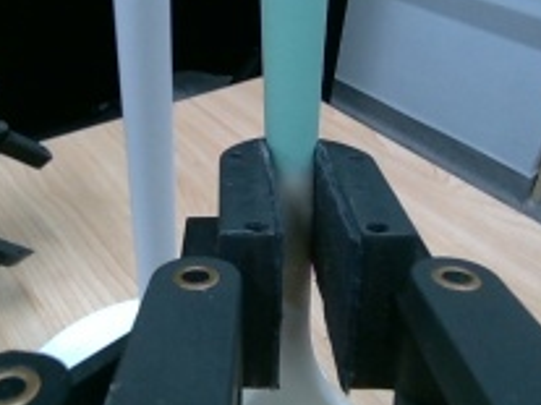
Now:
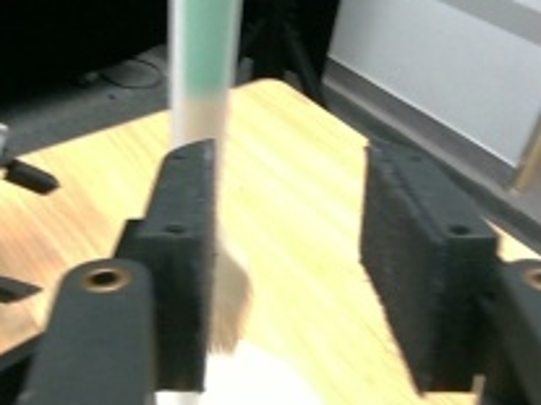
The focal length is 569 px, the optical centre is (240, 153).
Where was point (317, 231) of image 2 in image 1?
hidden
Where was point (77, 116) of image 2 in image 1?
hidden
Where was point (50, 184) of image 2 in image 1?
[42, 155]
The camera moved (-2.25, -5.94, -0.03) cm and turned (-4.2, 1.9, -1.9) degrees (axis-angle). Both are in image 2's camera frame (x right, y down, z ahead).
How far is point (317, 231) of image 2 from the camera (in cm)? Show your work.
In image 1: hidden, so can't triangulate
Depth ≈ 53.1 cm
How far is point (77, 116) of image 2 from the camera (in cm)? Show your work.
In image 1: hidden, so can't triangulate
Depth ≈ 178.2 cm
